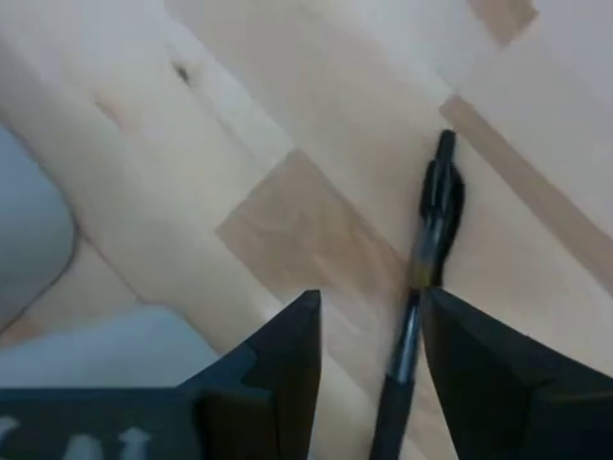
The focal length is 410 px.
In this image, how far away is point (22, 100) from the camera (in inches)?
6.69

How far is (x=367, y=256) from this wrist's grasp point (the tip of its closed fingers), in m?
0.04

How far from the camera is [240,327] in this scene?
0.16 meters

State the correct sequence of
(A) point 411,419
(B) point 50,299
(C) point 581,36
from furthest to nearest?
(B) point 50,299, (A) point 411,419, (C) point 581,36

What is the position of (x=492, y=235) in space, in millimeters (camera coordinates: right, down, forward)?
(64, 2, 140)

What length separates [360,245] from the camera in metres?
0.15

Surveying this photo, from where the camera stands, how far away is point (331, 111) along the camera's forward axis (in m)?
0.15

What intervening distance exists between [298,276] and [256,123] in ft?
0.19

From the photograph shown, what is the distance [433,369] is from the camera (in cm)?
9.4

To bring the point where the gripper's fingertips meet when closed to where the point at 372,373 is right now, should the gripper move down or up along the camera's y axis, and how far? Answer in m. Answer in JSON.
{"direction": "down", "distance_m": 0.034}

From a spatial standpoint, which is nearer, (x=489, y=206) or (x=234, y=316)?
(x=489, y=206)

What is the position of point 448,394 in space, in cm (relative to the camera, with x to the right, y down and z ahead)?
(3.0, 3.4, 8.4)

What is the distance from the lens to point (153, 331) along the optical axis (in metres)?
0.15

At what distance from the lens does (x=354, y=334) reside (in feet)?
0.51

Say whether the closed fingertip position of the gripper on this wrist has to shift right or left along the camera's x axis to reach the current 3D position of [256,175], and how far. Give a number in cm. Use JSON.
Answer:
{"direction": "left", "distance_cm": 3.5}

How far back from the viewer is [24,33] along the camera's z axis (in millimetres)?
166

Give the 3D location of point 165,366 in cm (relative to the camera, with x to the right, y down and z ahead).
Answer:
(-4.8, 4.6, 14.2)

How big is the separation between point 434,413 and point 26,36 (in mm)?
213

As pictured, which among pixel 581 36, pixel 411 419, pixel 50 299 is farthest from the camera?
pixel 50 299

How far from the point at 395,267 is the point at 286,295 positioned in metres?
0.04

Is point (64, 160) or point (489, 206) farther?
point (64, 160)

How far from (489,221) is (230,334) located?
4.17 inches

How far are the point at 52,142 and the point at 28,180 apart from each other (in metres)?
0.02

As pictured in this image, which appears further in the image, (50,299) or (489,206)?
(50,299)

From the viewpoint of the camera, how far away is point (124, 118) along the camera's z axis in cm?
16.2

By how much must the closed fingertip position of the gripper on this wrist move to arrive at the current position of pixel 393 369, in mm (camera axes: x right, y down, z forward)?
(15, 31, 41)

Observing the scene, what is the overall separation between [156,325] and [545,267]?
142mm
